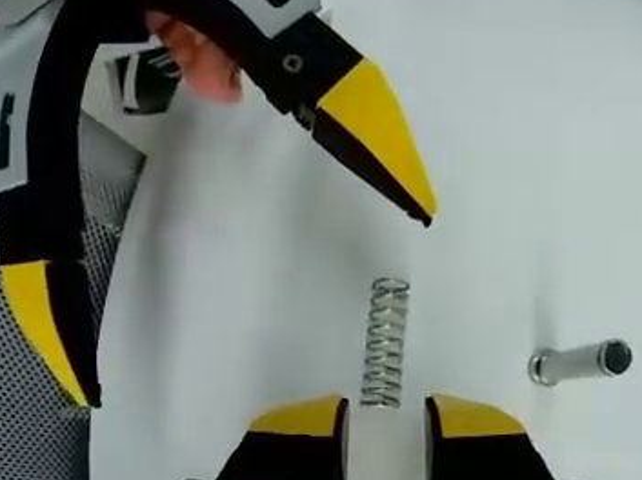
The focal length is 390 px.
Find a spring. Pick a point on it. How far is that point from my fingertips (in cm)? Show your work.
Where the fingertips would meet: pixel (385, 408), depth ≈ 12.5 cm
Spring: pixel (388, 293), depth ≈ 16.0 cm
Ahead = object depth − fingertip depth = 16.0 − 12.5 = 3.5 cm
Right of the fingertips ≈ 0.2 cm
Down from the fingertips ≈ -3.6 cm
Total distance = √(ahead² + right² + down²) = √(3.5² + 0.2² + (-3.6)²) = 5.0 cm
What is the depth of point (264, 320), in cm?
15.8
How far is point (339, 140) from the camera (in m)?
0.104
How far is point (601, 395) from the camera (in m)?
0.139
